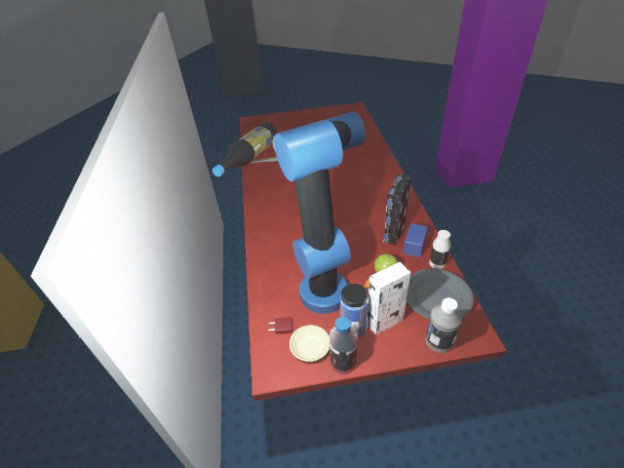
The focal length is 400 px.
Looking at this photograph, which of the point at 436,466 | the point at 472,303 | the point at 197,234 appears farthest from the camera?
the point at 197,234

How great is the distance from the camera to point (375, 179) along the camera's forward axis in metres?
1.391

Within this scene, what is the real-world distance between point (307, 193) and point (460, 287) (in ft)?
1.604

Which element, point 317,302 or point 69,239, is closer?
point 69,239

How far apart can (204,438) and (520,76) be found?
2039 mm

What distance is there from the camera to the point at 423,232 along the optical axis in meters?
1.115

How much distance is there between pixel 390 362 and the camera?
88.6 cm

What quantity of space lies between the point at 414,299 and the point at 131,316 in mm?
644

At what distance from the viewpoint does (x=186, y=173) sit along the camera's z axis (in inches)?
57.76

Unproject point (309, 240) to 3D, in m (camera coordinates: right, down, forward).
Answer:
(-0.005, 0.014, 0.871)

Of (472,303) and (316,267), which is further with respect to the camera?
(472,303)

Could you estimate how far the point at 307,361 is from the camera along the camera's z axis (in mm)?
873

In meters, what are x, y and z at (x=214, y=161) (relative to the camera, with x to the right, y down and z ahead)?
(-0.654, -0.490, 2.702)

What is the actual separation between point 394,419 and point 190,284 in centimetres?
83.9

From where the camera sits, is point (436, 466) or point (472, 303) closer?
point (472, 303)

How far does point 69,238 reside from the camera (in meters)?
0.595

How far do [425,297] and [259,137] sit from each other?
0.711 metres

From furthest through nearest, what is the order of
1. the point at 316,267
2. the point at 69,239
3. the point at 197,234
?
the point at 197,234, the point at 316,267, the point at 69,239

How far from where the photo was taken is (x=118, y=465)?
133.7 cm

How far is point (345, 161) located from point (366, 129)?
0.254m

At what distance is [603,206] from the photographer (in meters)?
2.141

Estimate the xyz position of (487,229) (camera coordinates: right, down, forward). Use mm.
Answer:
(901, -23, 2062)

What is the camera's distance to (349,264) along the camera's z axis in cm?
110.7
